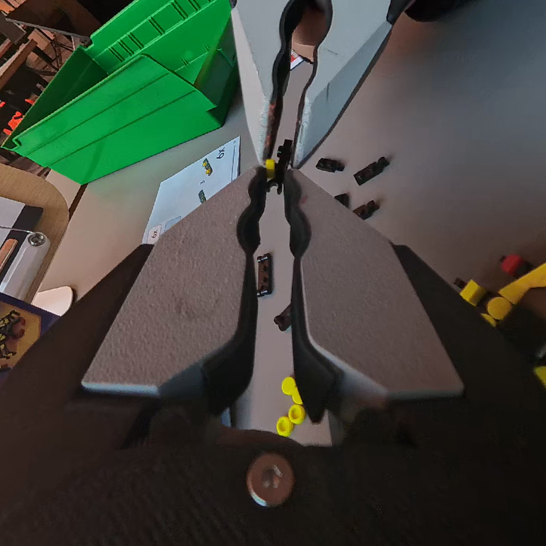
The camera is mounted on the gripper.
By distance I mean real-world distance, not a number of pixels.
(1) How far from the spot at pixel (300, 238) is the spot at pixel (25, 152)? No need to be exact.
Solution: Approx. 0.50 m
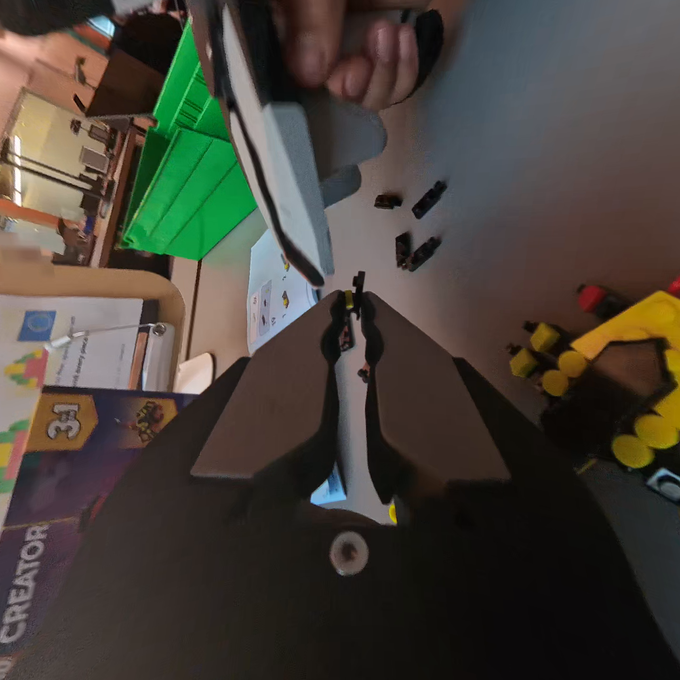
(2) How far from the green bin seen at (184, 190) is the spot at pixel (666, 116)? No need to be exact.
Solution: Approx. 0.37 m
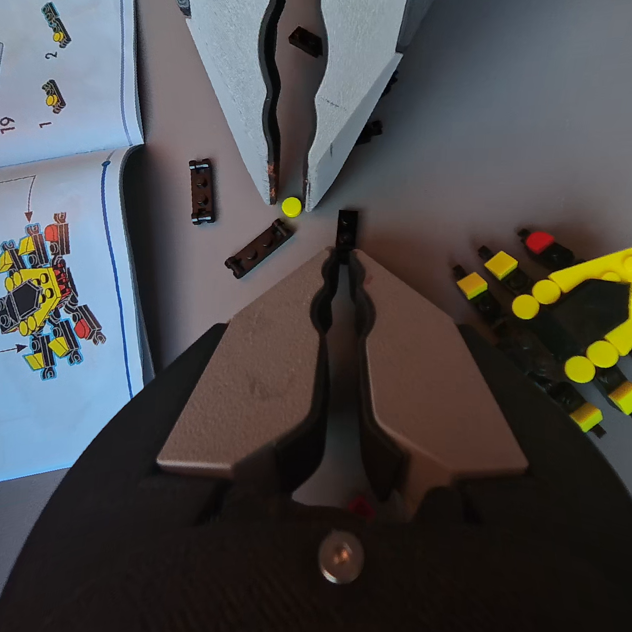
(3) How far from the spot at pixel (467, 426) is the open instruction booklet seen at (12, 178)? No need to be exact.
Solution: Approx. 0.18 m
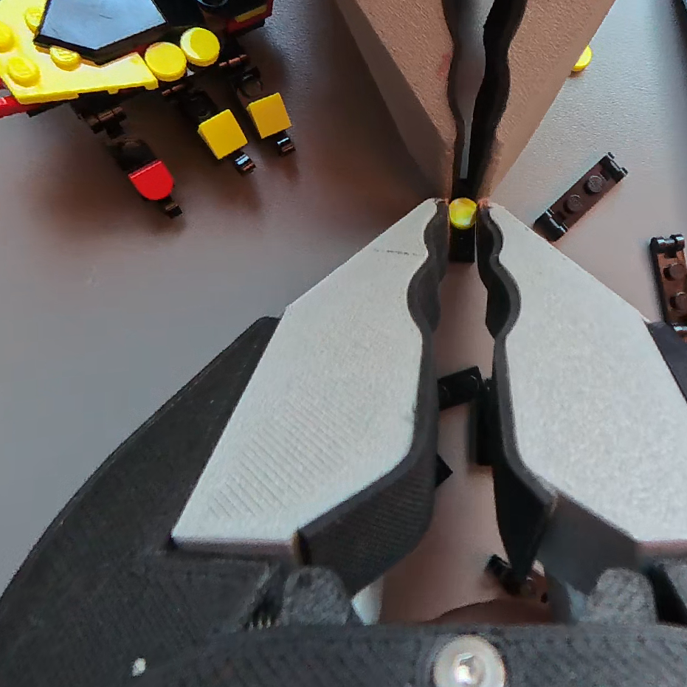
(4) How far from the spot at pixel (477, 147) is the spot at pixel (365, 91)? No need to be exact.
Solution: Approx. 0.04 m
